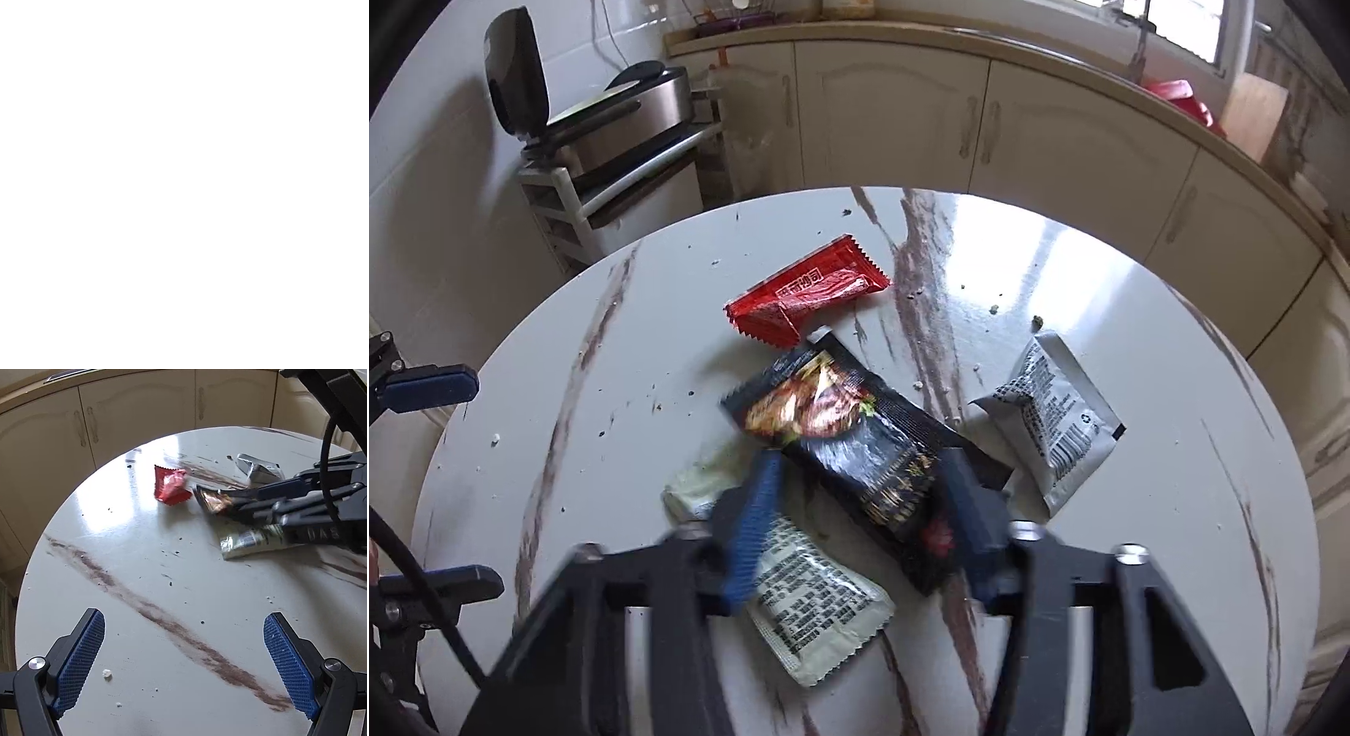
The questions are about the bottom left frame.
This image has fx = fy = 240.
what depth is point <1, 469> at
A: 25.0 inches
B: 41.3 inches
A
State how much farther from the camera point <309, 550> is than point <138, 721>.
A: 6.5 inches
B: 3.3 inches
B
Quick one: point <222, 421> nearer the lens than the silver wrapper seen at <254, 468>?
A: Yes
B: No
B
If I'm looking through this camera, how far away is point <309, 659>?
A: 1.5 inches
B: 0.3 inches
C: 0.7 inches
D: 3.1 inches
D
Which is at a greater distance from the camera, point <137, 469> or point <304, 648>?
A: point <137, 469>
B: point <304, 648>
A
